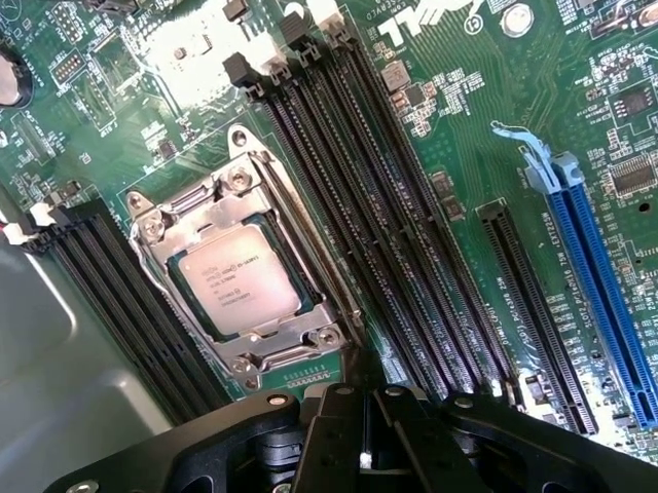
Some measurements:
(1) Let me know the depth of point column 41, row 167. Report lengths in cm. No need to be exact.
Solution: 18 cm
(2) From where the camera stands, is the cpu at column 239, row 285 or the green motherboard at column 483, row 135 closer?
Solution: The green motherboard
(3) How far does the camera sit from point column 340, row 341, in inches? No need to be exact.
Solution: 6 in
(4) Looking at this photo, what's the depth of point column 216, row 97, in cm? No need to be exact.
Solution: 14 cm
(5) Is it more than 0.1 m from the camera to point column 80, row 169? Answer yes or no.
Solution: Yes
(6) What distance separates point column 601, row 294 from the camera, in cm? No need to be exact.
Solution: 12 cm
